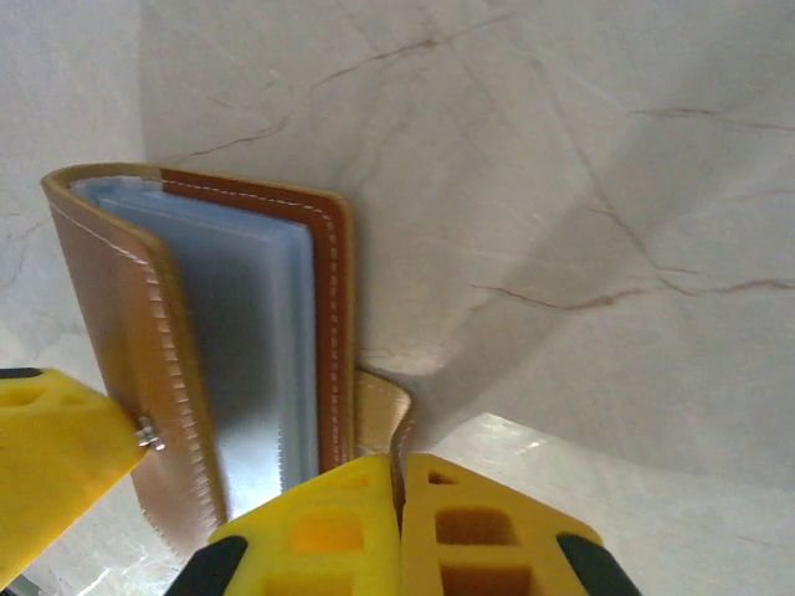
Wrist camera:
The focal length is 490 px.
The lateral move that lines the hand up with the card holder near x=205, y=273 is 1.5 inches to the left.
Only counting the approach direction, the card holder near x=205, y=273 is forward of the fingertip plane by 0.9 inches.
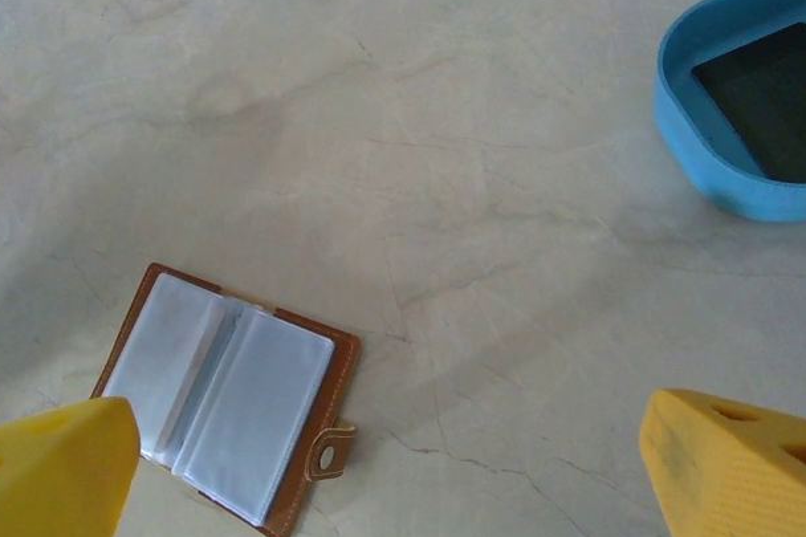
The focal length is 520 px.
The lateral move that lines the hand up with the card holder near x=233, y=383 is 3.2 inches to the left.
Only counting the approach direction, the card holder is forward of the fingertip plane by 5.8 inches.
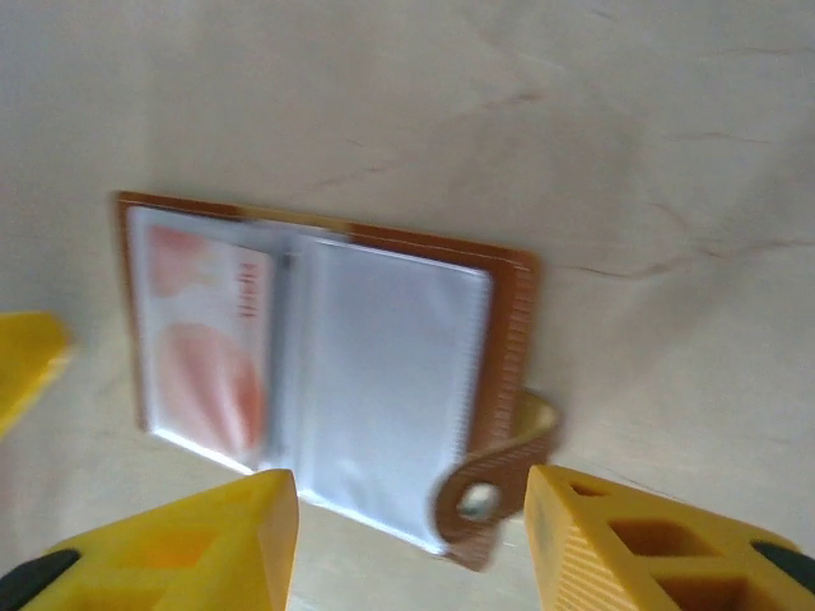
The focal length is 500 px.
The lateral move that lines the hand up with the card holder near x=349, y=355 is 0.7 inches to the left.
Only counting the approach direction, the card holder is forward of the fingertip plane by 2.6 inches.
